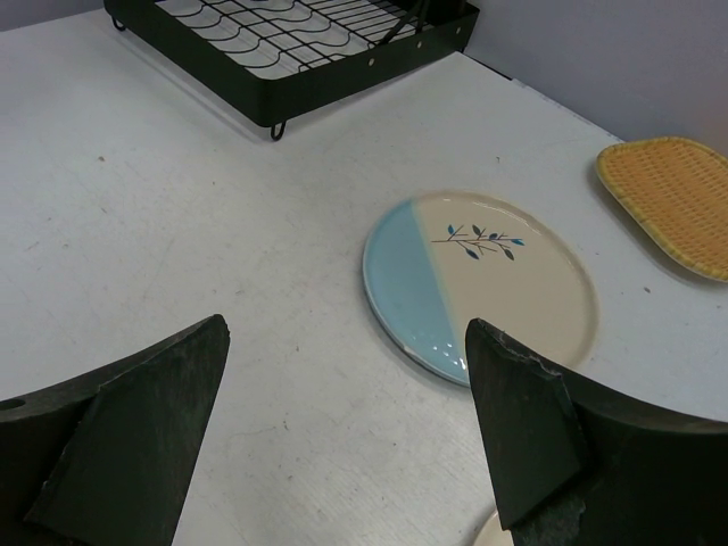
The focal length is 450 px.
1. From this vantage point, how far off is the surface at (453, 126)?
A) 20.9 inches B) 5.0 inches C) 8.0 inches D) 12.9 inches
A
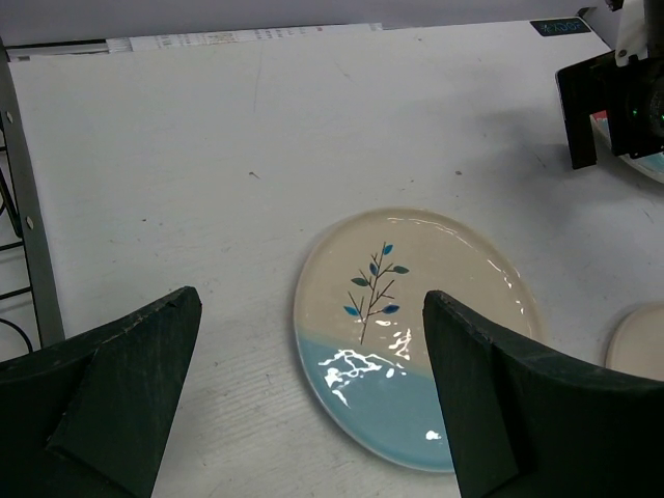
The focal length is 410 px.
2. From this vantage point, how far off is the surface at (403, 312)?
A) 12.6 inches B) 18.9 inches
A
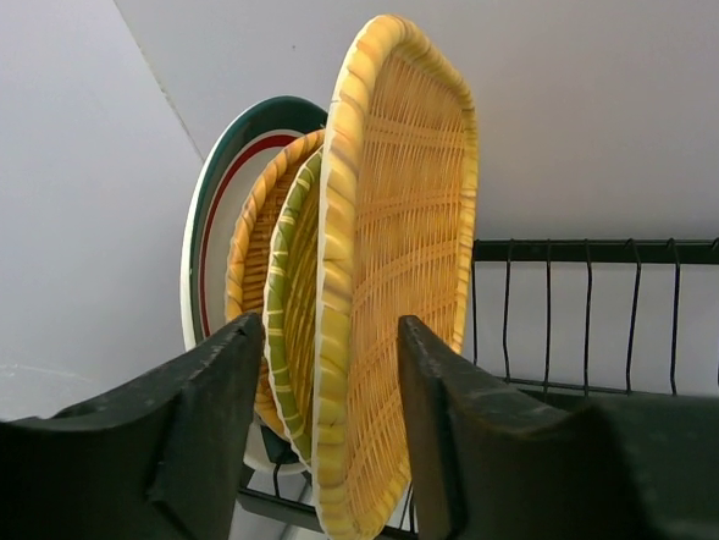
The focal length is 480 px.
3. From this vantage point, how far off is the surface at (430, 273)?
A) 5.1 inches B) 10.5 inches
B
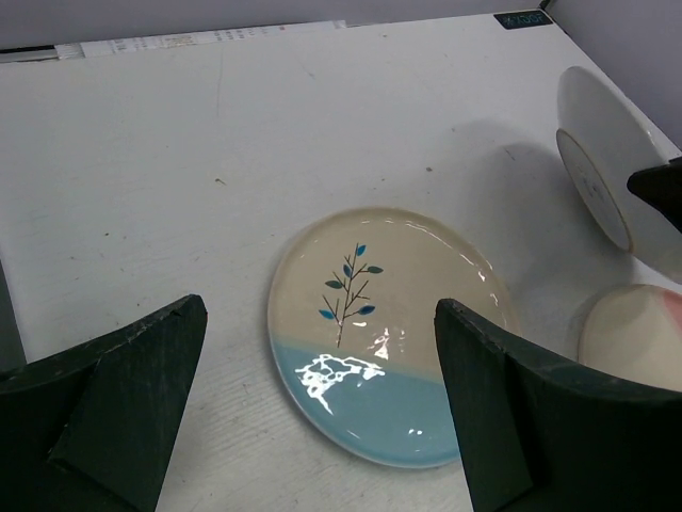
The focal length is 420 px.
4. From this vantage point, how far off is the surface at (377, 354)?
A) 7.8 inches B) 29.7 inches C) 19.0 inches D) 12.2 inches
D
